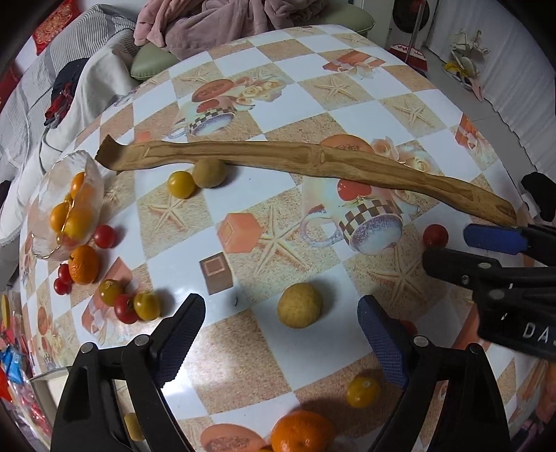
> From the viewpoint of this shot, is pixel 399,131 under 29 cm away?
yes
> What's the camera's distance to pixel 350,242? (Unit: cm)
13.9 cm
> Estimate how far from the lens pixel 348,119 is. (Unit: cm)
17.2 cm
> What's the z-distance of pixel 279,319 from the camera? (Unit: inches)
5.1 in
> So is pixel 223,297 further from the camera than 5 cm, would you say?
yes
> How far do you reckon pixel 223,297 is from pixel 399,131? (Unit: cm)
21.0 cm
